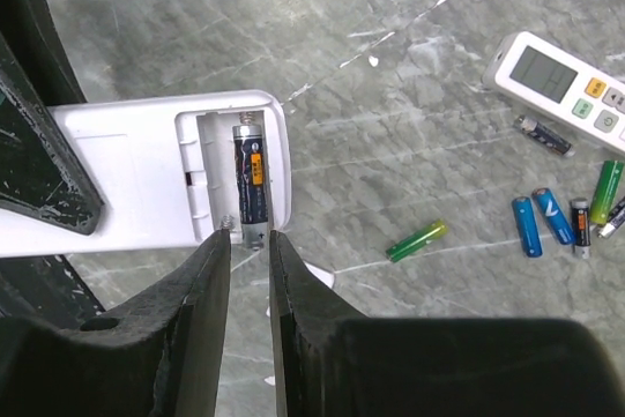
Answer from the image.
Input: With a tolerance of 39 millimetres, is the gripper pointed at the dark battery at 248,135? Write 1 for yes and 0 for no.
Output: 1
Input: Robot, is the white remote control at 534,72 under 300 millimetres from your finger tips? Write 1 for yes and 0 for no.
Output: 1
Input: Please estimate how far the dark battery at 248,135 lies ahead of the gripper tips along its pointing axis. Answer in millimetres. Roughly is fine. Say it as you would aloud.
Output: Twenty-seven millimetres
